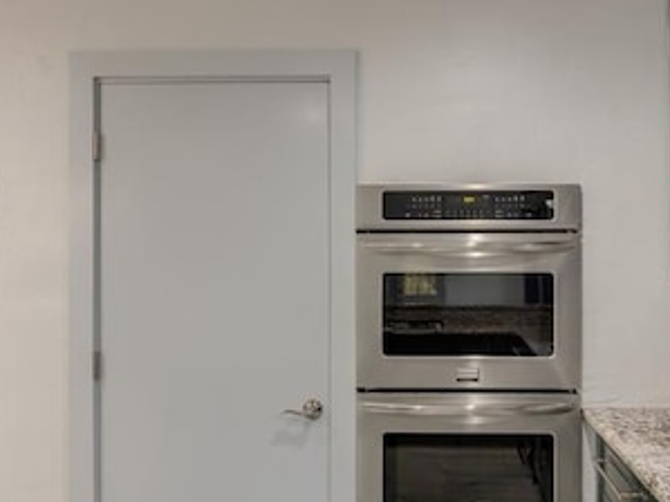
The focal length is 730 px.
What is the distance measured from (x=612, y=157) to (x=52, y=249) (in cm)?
197

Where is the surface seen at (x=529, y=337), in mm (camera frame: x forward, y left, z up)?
(2400, -661, -292)

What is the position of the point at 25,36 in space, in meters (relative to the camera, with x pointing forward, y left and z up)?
(2.78, 1.06, 0.74)

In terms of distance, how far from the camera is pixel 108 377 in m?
2.69

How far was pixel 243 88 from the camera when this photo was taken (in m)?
2.65

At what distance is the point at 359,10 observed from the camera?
101 inches

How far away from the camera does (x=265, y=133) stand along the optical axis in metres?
2.63

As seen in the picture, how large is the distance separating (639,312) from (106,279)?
1849 millimetres

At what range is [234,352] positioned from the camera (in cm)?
263

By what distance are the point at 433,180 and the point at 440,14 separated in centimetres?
57

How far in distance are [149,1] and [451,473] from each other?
76.2 inches

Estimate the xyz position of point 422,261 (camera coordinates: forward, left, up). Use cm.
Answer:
(243, -30, -3)

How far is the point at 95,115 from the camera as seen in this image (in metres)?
2.72

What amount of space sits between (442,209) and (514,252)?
278mm

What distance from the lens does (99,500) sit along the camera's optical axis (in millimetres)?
2667

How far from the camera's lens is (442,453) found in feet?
7.98

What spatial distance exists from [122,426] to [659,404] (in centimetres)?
186

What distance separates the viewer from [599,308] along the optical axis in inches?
94.2
